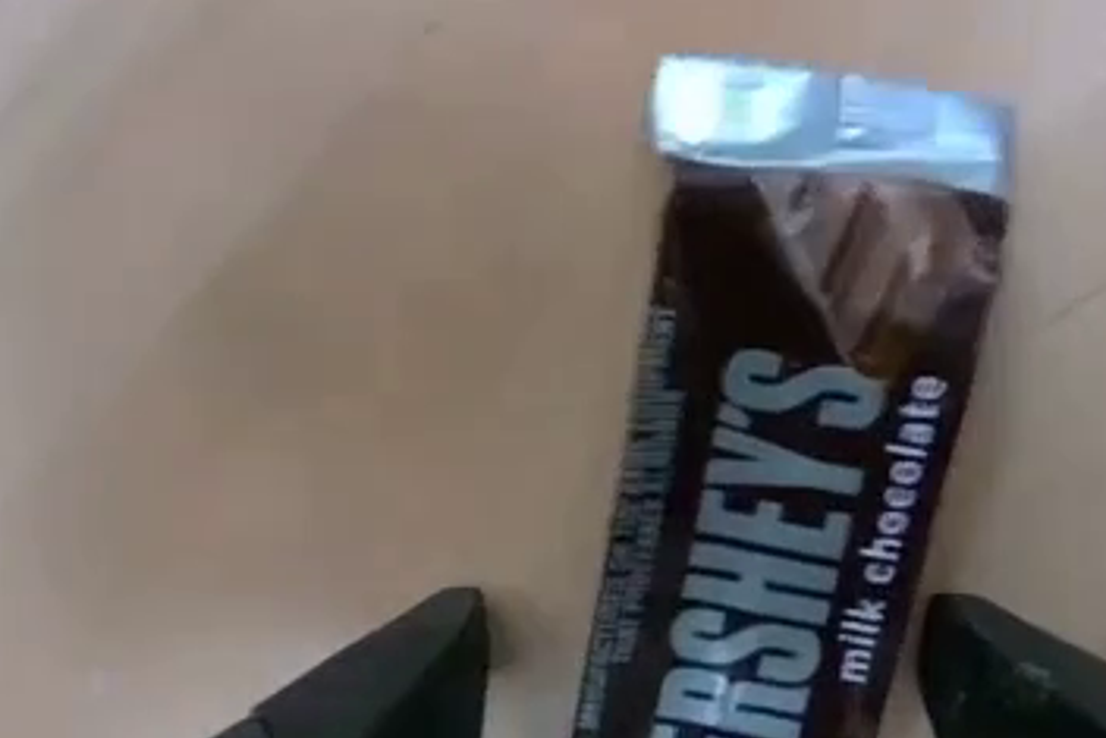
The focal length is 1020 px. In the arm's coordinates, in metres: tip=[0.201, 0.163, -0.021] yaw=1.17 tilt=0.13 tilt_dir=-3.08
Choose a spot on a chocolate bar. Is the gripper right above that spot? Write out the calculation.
Chocolate bar: at (783, 610)
Where the gripper would land: (725, 641)
Offset right in the picture: about 0.005 m
Offset up in the picture: about 0.009 m
Picture right, in the arm's axes = (cos(yaw), sin(yaw)) = (cos(1.17), sin(1.17)) = (0.390, 0.921)
Picture up, in the arm's axes = (-sin(yaw), cos(yaw)) = (-0.921, 0.390)
Move = offset right * picture right + offset up * picture up = 0.005 * (0.390, 0.921) + 0.009 * (-0.921, 0.390) = (-0.006, 0.008) m
Target = tip + move = (0.201, 0.163) + (-0.006, 0.008) = (0.195, 0.171) m
Length of the move = sqrt((-0.006)^2 + 0.008^2) = 0.010 m
Lined up (within 0.02 m)? 0.010 < 0.02, so yes
